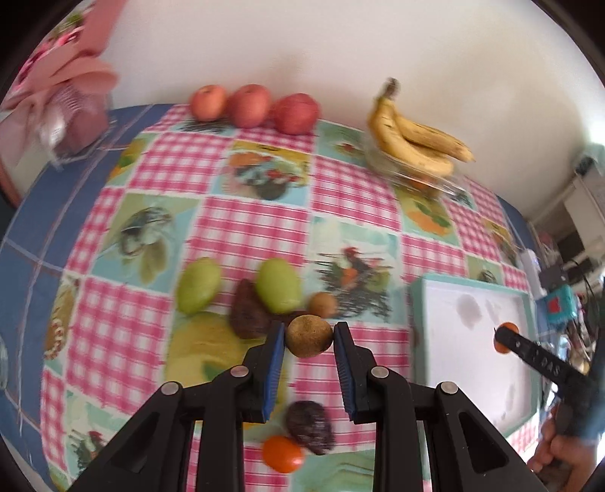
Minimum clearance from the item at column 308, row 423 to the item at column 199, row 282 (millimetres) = 102
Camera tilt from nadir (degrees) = 31
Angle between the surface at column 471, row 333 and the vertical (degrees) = 88
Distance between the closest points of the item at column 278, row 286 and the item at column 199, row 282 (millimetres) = 30
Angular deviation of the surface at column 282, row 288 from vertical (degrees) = 78
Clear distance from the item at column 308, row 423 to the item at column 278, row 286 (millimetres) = 72
